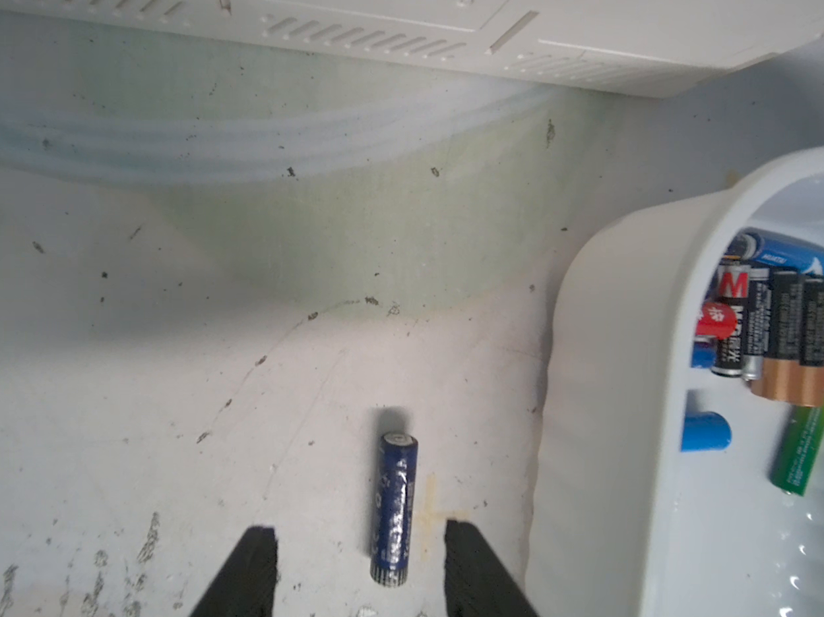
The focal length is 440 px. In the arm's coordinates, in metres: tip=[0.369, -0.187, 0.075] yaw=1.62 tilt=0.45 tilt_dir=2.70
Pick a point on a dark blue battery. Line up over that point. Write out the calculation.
Dark blue battery: pixel (397, 447)
Spot straight below the gripper: (322, 416)
Error right in the picture: about 0.025 m
Error up in the picture: about -0.009 m
Picture right, in the arm's axes = (cos(yaw), sin(yaw)) = (cos(1.62), sin(1.62)) = (-0.049, 0.999)
Picture up, in the arm's axes = (-sin(yaw), cos(yaw)) = (-0.999, -0.049)
Move = error right * picture right + error up * picture up = 0.025 * (-0.049, 0.999) + (-0.009) * (-0.999, -0.049) = (0.008, 0.025) m
New position = tip + move = (0.369, -0.187) + (0.008, 0.025) = (0.377, -0.162) m
Length of the move = sqrt(0.008^2 + 0.025^2) = 0.026 m
Lined up to begin with (within 0.02 m)? 0.026 >= 0.02, so no
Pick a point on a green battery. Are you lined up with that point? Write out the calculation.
Green battery: pixel (802, 440)
Spot straight below the gripper: (322, 416)
Error right in the picture: about 0.201 m
Error up in the picture: about -0.022 m
Picture right, in the arm's axes = (cos(yaw), sin(yaw)) = (cos(1.62), sin(1.62)) = (-0.049, 0.999)
Picture up, in the arm's axes = (-sin(yaw), cos(yaw)) = (-0.999, -0.049)
Move = error right * picture right + error up * picture up = 0.201 * (-0.049, 0.999) + (-0.022) * (-0.999, -0.049) = (0.012, 0.202) m
New position = tip + move = (0.369, -0.187) + (0.012, 0.202) = (0.381, 0.015) m
Length of the move = sqrt(0.012^2 + 0.202^2) = 0.202 m
Lined up (within 0.02 m)? 0.202 >= 0.02, so no
